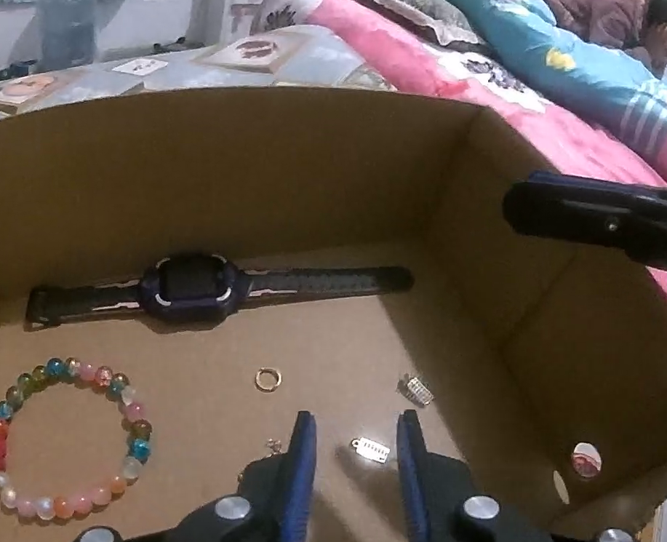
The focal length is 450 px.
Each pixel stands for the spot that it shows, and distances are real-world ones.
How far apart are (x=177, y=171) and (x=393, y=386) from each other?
0.504 feet

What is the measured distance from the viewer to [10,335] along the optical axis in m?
0.19

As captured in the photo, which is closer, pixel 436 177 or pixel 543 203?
pixel 543 203

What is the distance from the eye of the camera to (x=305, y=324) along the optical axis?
0.24 m

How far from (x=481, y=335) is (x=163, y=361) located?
0.18 m

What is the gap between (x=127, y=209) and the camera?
0.687 feet

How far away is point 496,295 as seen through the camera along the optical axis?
248 millimetres

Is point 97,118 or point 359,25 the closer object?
point 97,118

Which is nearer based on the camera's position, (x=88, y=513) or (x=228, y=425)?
(x=88, y=513)

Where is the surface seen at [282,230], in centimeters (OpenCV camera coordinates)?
(-3.0, -2.4, 25.9)

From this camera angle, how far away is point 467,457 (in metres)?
0.20

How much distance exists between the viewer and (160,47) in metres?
1.79

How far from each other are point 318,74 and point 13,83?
373 mm

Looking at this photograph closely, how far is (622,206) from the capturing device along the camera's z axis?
108 mm

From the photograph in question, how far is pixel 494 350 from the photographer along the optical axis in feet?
0.83

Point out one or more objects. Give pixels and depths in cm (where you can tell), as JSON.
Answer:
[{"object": "dark blue watch", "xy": [190, 287], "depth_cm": 22.4}, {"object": "open cardboard box", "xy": [500, 271], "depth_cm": 24.2}, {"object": "multicoloured bead bracelet", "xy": [66, 438]}, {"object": "small gold ring", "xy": [267, 377]}]

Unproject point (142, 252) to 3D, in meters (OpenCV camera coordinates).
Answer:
(-0.105, -0.012, 0.231)

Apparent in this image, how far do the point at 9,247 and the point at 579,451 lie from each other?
323mm
